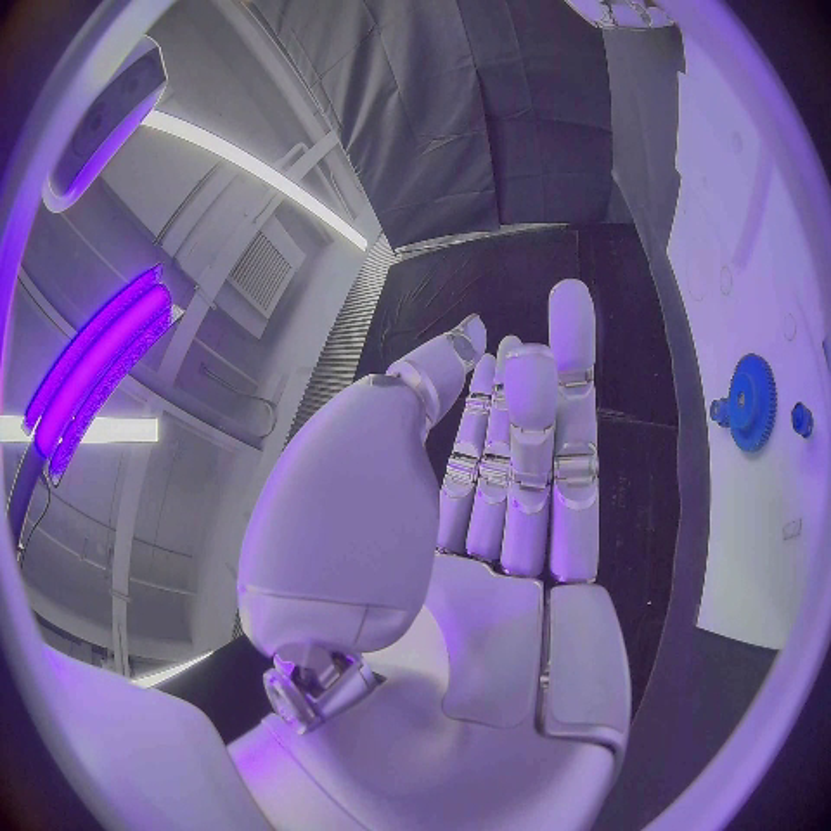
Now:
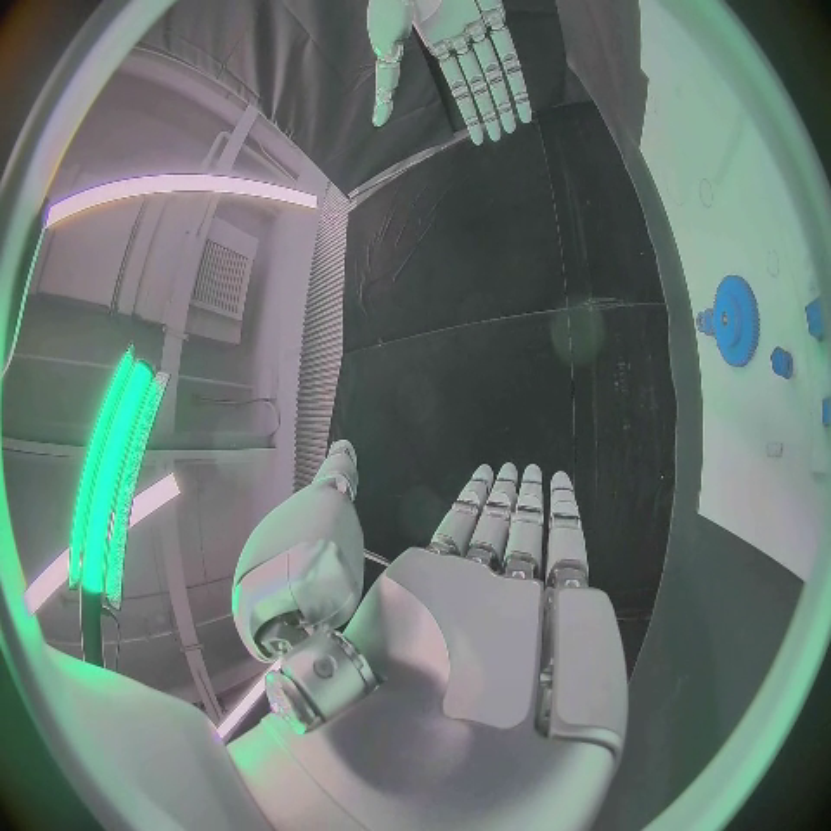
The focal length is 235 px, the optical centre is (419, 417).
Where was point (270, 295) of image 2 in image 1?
[301, 310]
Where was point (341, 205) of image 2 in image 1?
[386, 256]
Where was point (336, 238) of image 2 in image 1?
[374, 283]
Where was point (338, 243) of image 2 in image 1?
[374, 288]
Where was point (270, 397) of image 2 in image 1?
[272, 401]
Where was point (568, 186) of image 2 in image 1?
[595, 298]
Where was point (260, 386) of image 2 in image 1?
[265, 387]
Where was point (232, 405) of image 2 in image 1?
[234, 392]
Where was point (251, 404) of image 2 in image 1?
[252, 399]
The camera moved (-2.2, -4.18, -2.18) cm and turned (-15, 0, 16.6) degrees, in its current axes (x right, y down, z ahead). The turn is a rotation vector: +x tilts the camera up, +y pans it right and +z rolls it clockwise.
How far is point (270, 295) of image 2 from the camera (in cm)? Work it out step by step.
Same point in image 1: (301, 310)
Lens distortion: too large to triangulate
Estimated depth: about 135.6 cm
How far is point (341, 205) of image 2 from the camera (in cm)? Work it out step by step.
Same point in image 1: (386, 256)
Lens distortion: too large to triangulate
Estimated depth: about 110.7 cm
